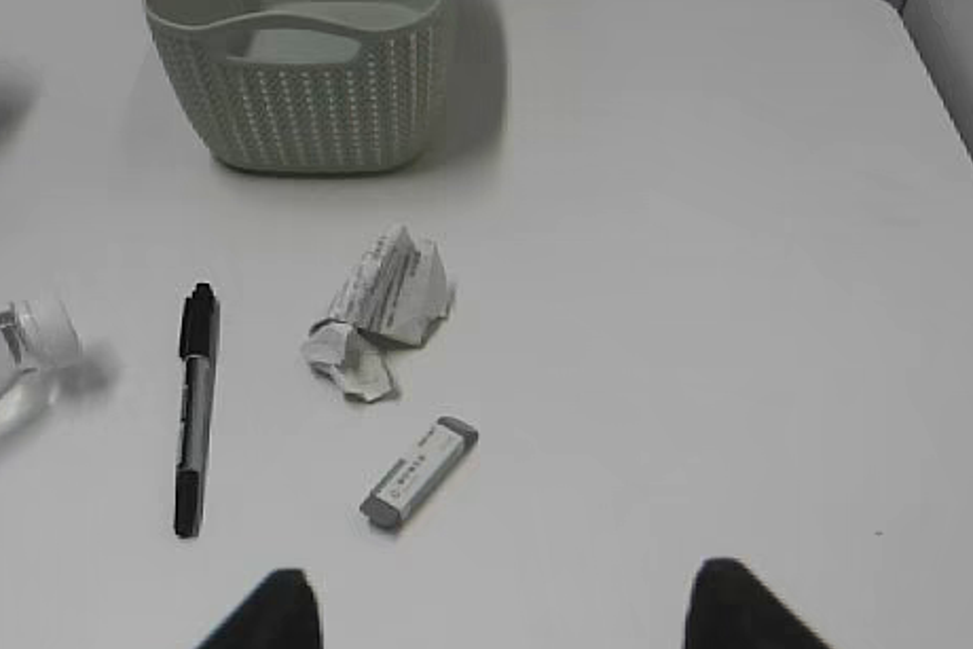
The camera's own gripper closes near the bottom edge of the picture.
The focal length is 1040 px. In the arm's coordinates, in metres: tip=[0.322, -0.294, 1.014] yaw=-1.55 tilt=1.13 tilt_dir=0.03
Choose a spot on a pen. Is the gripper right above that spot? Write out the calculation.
Pen: at (202, 309)
Spot straight below the gripper: below the picture
Offset right in the picture ≈ -0.138 m
Offset up in the picture ≈ 0.295 m
Picture right, in the arm's axes = (cos(yaw), sin(yaw)) = (cos(-1.55), sin(-1.55)) = (0.021, -1.000)
Picture up, in the arm's axes = (-sin(yaw), cos(yaw)) = (1.000, 0.021)
Move = offset right × picture right + offset up × picture up = -0.138 × (0.021, -1.000) + 0.295 × (1.000, 0.021) = (0.292, 0.144) m
Goal = tip + move = (0.322, -0.294) + (0.292, 0.144) = (0.614, -0.150) m
Length of the move = √(0.292² + 0.144²) = 0.326 m
Lined up (within 0.02 m)? 0.326 ≥ 0.02, so no
